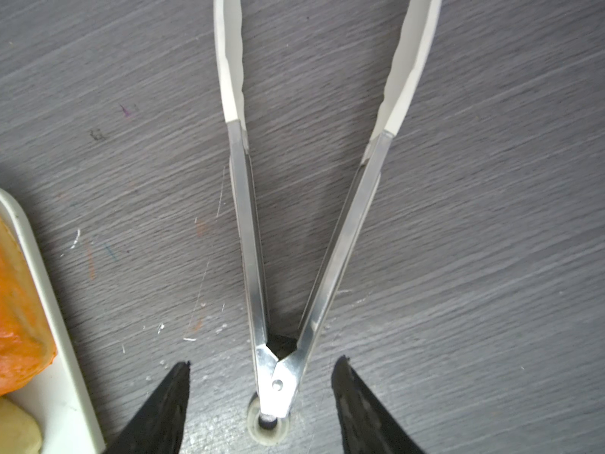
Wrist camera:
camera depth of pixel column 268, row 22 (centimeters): 15
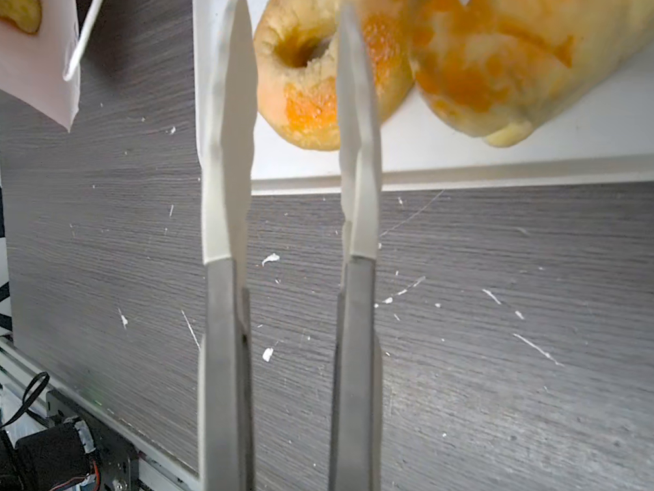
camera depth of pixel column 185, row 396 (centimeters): 35
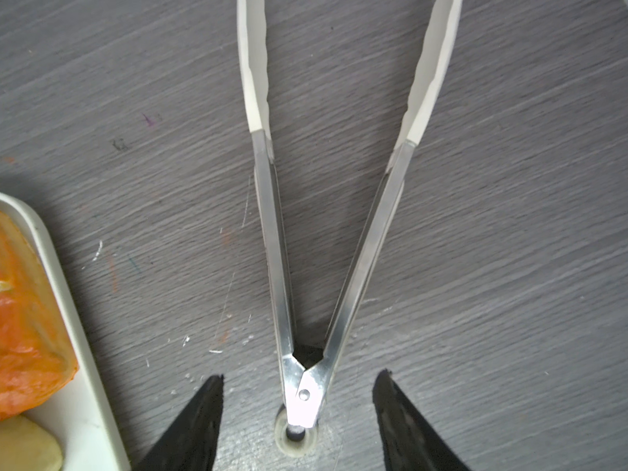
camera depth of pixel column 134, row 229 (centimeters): 15
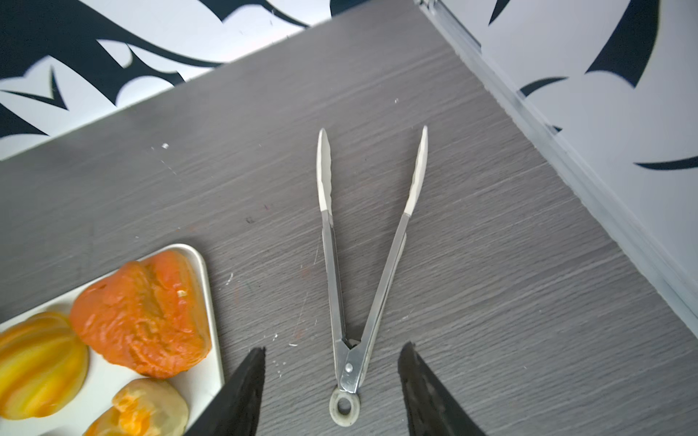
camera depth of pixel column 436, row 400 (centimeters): 7
